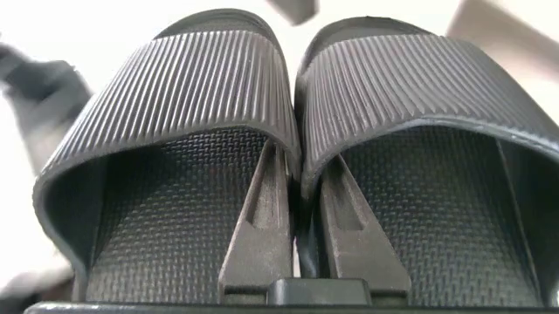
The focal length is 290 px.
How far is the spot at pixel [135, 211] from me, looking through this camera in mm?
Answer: Roughly 118 mm.
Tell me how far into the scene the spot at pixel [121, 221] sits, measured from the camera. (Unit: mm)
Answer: Looks like 115 mm.
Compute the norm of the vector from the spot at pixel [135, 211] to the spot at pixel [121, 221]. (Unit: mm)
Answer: Around 6 mm.
